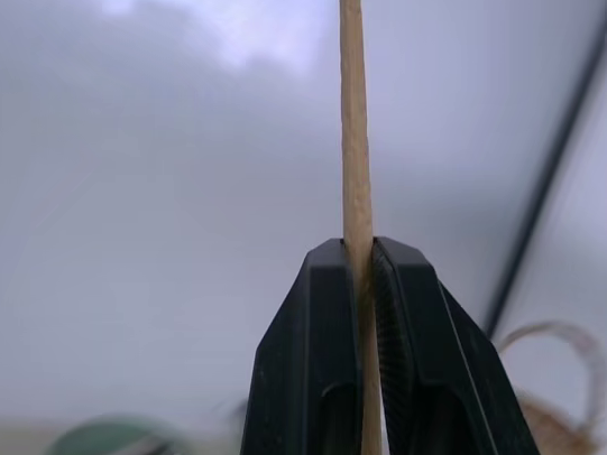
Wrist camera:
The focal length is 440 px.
The image puts the spot at (x=539, y=253) at a depth of 832mm.
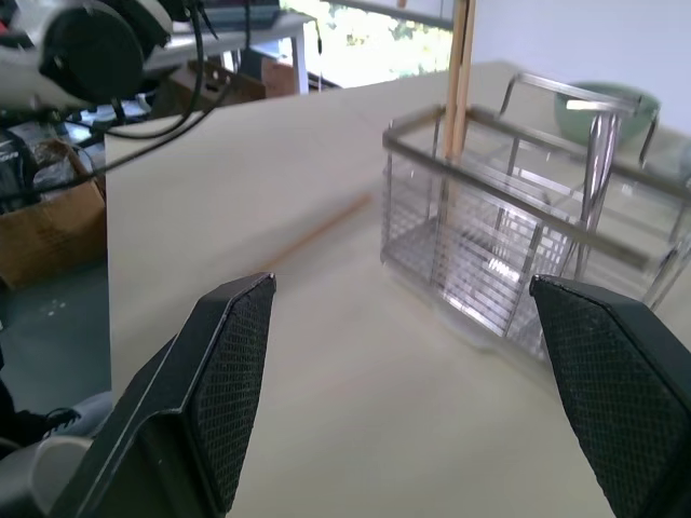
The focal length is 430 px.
The image puts the spot at (x=94, y=93) at a depth of 280mm.
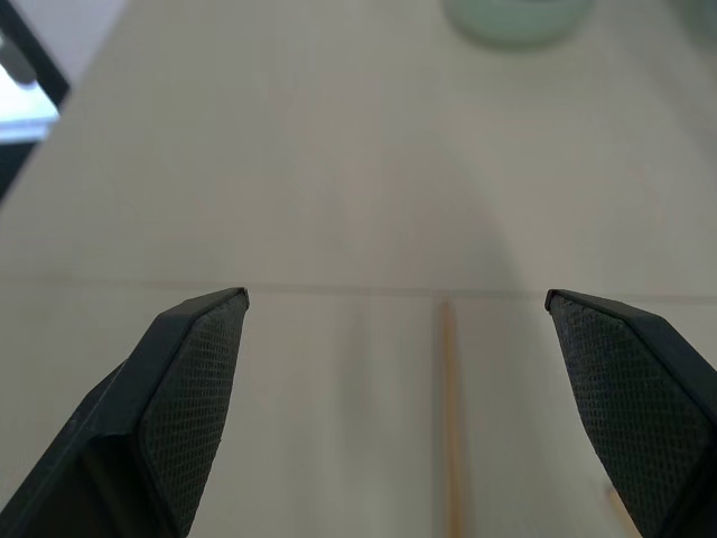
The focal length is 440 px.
The image puts the spot at (x=40, y=77) at a depth of 845mm.
